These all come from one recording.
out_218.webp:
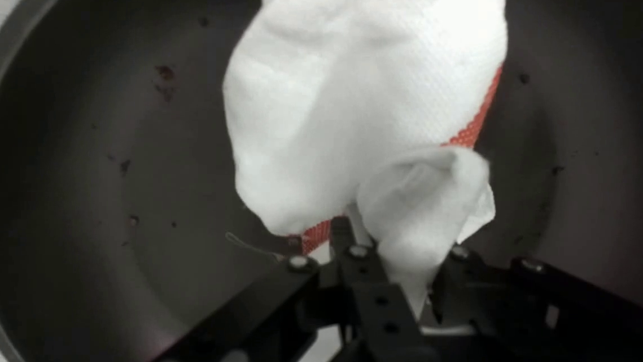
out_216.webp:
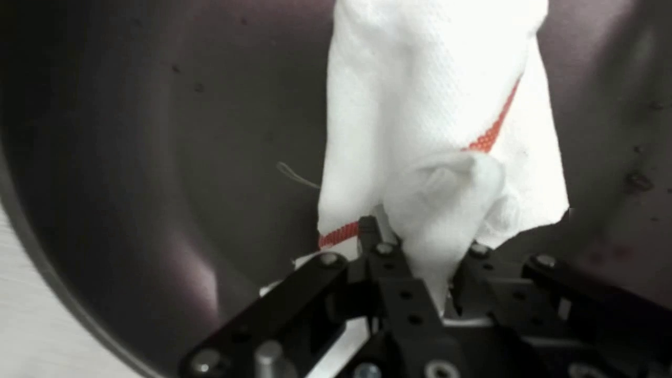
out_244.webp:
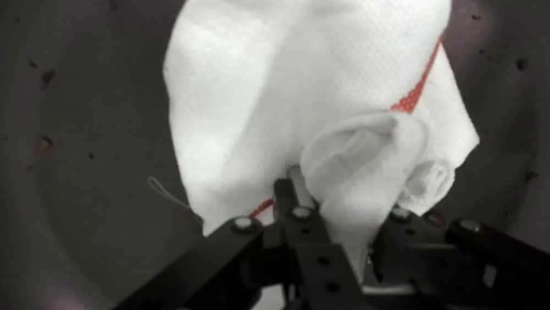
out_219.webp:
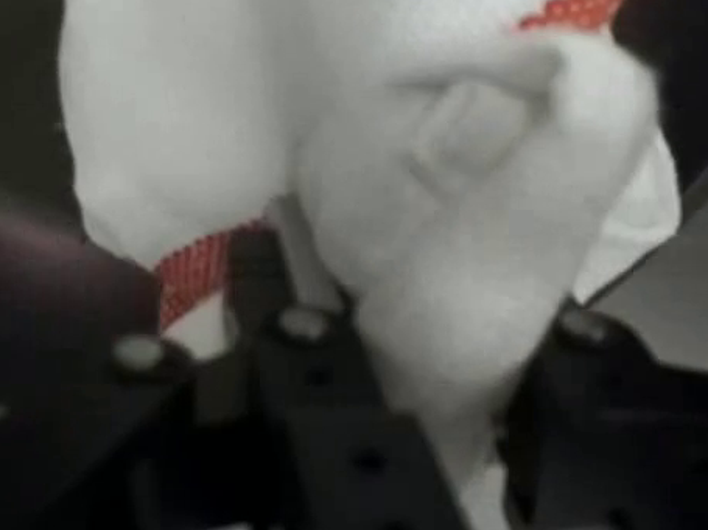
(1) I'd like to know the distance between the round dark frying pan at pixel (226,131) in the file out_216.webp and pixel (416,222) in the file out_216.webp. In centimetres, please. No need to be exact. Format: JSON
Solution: {"estimate_cm": 10}
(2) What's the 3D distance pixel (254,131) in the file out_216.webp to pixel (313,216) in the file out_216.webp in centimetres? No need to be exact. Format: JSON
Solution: {"estimate_cm": 5}
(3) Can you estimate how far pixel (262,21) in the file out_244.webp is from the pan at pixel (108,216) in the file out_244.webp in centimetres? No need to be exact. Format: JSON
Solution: {"estimate_cm": 12}
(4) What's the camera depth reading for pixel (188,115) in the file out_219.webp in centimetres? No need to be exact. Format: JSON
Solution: {"estimate_cm": 16}
